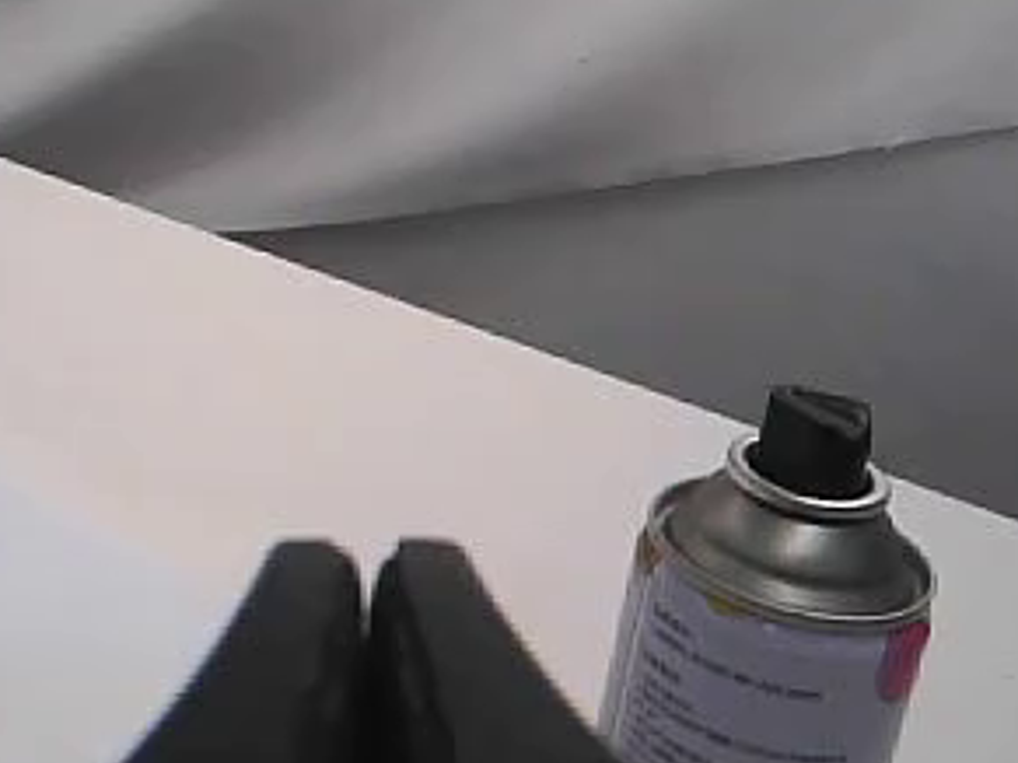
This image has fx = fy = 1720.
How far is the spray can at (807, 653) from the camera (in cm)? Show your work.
True size: about 5.9 cm
Endpoints: (627, 598), (914, 686)
Size in pixels = sqrt((914 - 627)^2 + (686 - 598)^2) = 300 px
Distance = focal length * true size / size in pixels = 1720 * 5.9 / 300 = 33.8 cm
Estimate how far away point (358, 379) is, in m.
0.752
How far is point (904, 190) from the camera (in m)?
1.004
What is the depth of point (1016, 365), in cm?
100.6
